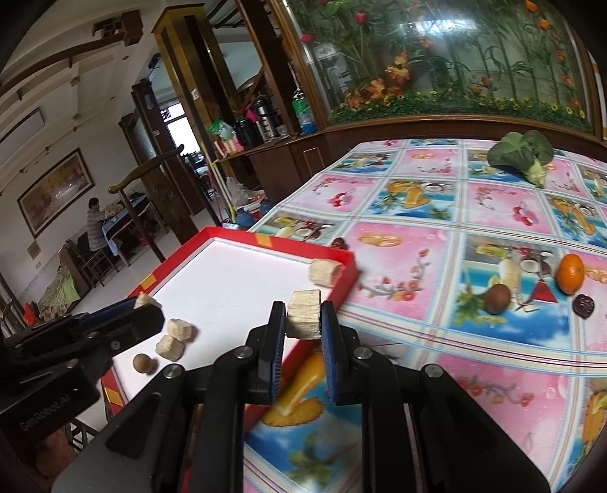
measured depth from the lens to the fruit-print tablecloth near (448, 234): 0.23 m
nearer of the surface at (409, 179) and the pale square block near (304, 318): The pale square block near (304, 318)
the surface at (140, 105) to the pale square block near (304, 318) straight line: 4.09 m
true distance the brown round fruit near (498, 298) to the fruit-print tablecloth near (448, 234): 0.12 m
